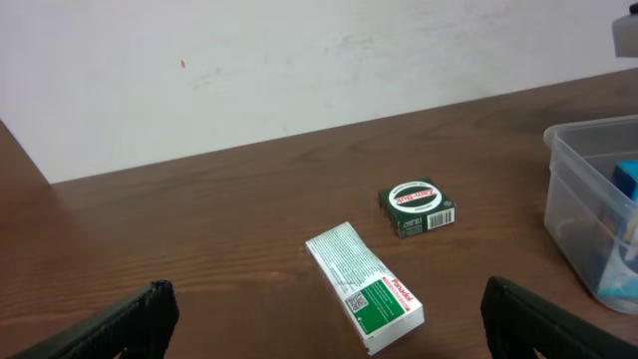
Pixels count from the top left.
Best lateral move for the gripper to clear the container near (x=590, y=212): left.
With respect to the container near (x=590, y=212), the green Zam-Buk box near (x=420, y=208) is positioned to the left in the frame.
